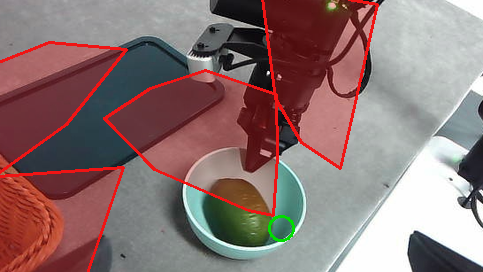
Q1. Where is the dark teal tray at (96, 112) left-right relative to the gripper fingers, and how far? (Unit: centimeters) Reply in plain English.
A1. The side offset from the fingertips to the dark teal tray at (96, 112) works out to 19.9cm to the left.

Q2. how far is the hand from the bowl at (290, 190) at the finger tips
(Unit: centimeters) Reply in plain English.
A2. The gap from the gripper tips to the bowl at (290, 190) is around 29.3cm.

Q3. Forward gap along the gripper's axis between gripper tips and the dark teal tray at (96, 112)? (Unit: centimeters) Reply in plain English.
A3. The gripper's remaining advance to be level with the dark teal tray at (96, 112) is 36.3cm.

